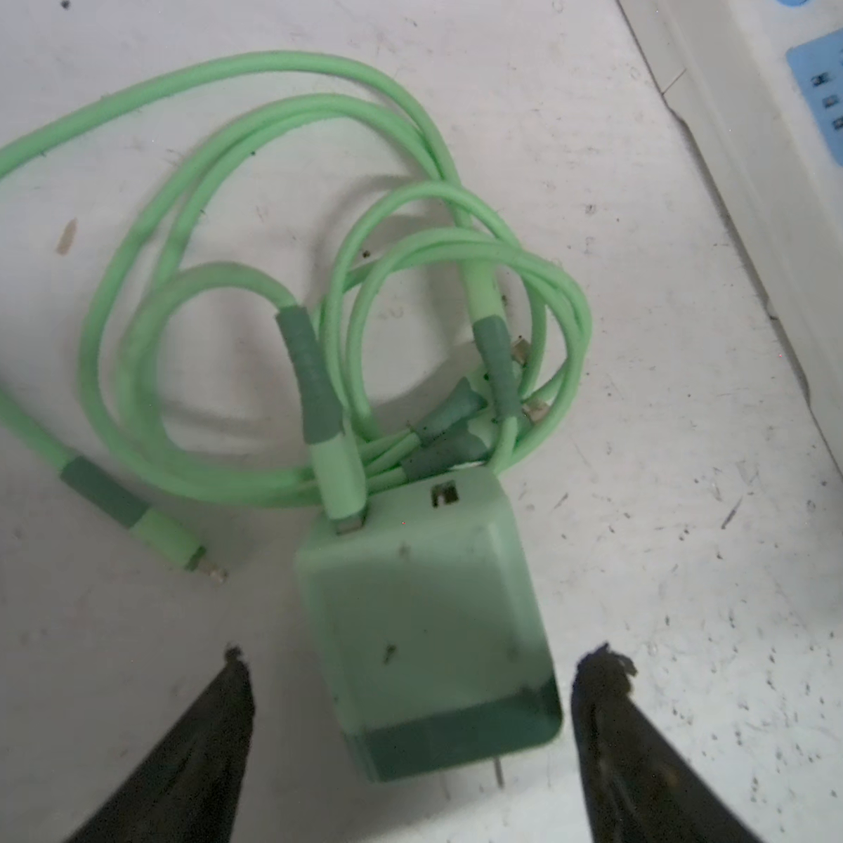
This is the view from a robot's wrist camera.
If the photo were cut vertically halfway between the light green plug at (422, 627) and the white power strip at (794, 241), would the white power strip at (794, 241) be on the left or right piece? Right
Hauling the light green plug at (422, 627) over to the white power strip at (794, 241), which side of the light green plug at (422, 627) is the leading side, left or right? Right
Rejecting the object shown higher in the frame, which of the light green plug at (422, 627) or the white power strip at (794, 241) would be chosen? The light green plug
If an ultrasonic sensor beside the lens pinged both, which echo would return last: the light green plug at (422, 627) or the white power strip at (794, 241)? The white power strip
